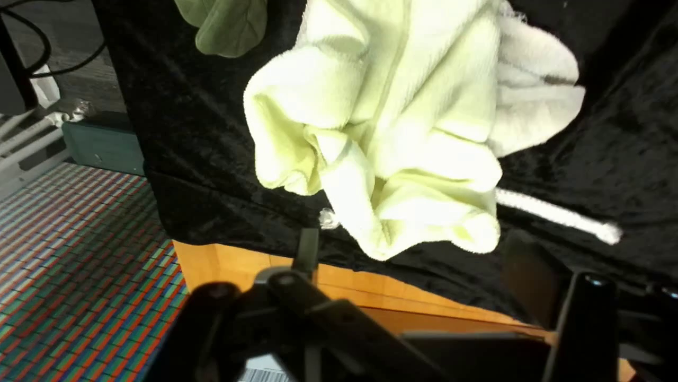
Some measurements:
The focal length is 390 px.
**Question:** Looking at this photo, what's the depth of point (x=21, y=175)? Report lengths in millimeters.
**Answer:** 1469 millimeters

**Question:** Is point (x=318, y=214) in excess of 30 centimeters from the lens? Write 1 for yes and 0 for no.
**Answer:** 1

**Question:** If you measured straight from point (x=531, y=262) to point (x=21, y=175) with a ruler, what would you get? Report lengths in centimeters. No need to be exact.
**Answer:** 184 centimeters

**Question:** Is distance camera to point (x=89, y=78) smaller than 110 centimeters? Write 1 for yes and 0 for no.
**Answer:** 0

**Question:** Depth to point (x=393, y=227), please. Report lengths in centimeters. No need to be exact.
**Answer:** 28 centimeters

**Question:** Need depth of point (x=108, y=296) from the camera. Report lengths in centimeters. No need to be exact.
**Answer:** 107 centimeters

